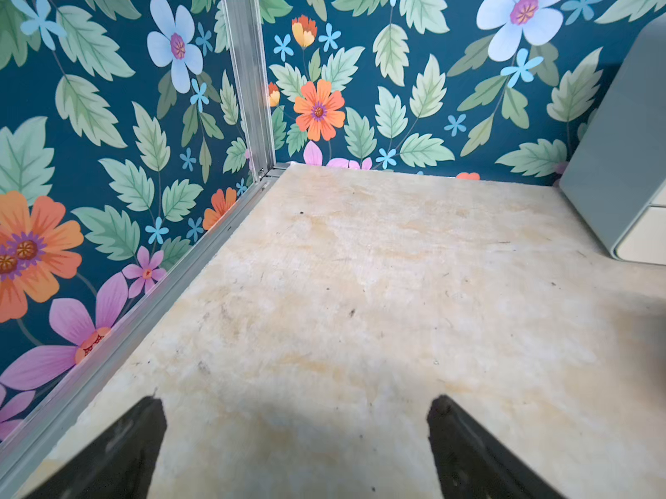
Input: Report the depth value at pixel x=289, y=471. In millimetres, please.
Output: 166 mm
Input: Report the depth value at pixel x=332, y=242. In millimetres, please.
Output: 333 mm
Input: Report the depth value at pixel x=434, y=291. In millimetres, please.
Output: 276 mm
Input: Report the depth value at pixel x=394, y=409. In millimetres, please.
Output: 195 mm
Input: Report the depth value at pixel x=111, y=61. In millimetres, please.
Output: 255 mm
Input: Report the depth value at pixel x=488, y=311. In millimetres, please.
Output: 260 mm
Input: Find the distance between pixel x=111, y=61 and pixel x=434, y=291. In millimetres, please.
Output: 381 mm
